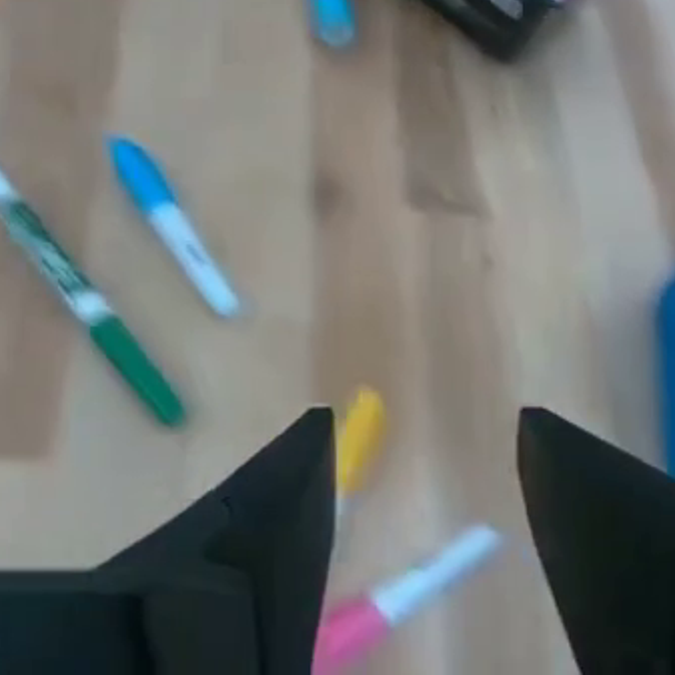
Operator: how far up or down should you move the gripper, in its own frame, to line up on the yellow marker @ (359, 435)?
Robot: 6.4 cm down.
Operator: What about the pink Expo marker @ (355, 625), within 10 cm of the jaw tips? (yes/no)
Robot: No.
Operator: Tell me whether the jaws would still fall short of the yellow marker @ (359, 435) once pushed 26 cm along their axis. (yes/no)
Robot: No.
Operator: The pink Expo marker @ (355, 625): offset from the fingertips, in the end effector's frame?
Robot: 1.4 cm to the left / 10.5 cm down / 6.0 cm forward.
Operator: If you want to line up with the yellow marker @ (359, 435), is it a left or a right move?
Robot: Left.
